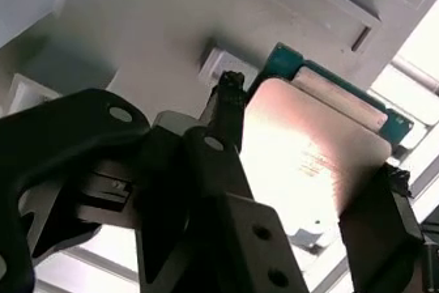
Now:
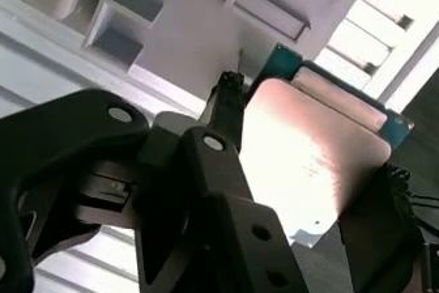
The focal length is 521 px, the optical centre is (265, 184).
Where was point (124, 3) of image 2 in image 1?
[50, 82]
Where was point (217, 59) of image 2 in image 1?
hidden
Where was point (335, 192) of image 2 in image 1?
moved
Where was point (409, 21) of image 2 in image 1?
out of view
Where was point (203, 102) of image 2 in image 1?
hidden
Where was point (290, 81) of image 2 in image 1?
moved
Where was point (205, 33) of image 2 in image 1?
[175, 110]
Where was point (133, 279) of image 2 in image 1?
out of view
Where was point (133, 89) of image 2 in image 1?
hidden
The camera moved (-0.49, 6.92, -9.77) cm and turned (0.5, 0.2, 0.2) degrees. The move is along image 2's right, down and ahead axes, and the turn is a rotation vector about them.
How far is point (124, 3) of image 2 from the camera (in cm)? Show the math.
Same point in image 1: (50, 82)
Lens distortion: small
Without the rotation = (50, 82) rotated by (-0.5, -0.2, -0.2) degrees = (48, 87)
Shift in y = 87 − 3 = 84 px
Pixels from centre = 87 − 184 = -97 px
Depth = (focal length × move down − pixels from centre × move ahead) ÷ shift = (521 × 6.92 − (-97) × (-9.77)) ÷ 84 = (3605.32 − 947.69) ÷ 84 = 2657.63 ÷ 84 = 31.6 cm
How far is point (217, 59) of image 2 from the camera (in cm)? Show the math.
Same point in image 1: hidden, so can't triangulate
Estimated depth ≈ 36.7 cm
